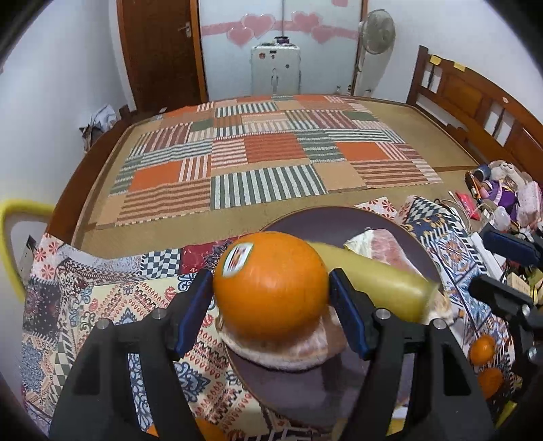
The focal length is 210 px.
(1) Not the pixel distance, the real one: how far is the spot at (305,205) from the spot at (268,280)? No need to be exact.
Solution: The distance is about 41 cm.
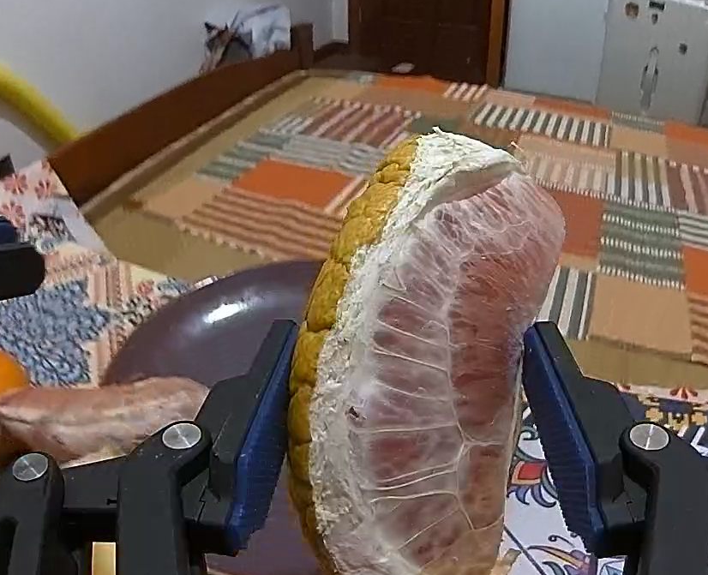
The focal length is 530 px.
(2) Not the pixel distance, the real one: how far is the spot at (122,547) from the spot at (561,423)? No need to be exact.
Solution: The distance is about 7 cm.
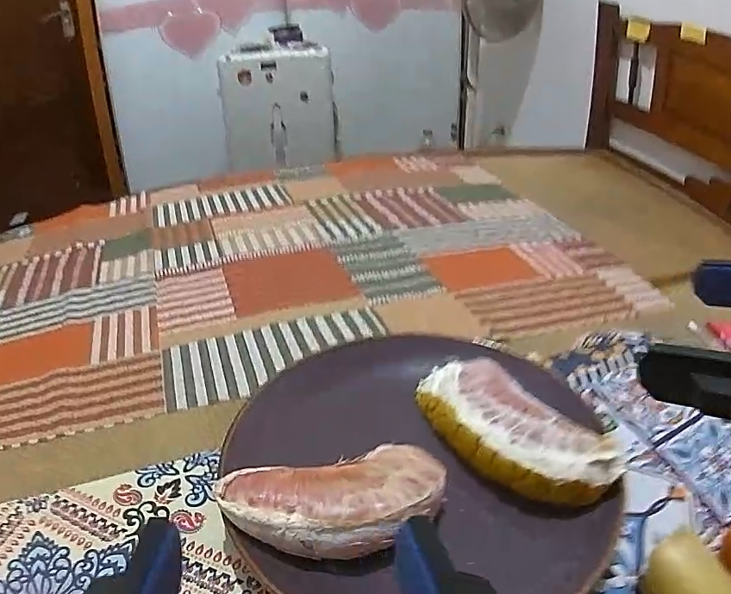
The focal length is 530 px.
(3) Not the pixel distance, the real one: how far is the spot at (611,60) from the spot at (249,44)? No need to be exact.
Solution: The distance is about 119 cm.
